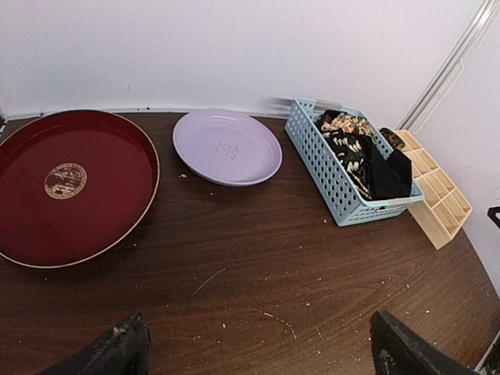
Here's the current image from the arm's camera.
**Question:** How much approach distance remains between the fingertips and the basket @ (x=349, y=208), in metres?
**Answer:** approx. 0.306 metres

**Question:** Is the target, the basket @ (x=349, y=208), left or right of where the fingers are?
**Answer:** right

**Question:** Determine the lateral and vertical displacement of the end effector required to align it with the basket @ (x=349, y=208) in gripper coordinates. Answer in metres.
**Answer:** right by 0.146 metres and down by 0.108 metres

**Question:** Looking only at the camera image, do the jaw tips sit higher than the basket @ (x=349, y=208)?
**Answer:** no

